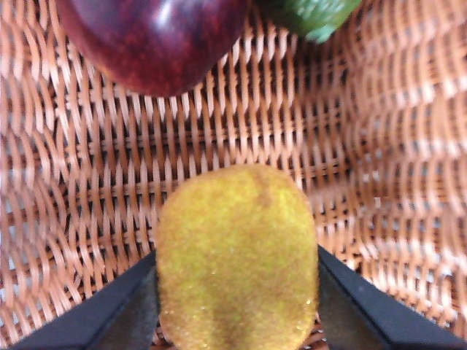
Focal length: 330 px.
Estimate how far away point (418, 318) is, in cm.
7.5
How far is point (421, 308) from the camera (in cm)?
13.0
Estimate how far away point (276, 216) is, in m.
0.090
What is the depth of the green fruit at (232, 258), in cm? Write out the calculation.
Actual span ≈ 4.7 cm
Edges: (157, 260), (317, 256)
Apparent span = √((317 - 157)² + (260 - 256)²) = 160 px
Distance = focal length · actual span / apparent span = 330 · 4.7 / 160 = 9.7 cm
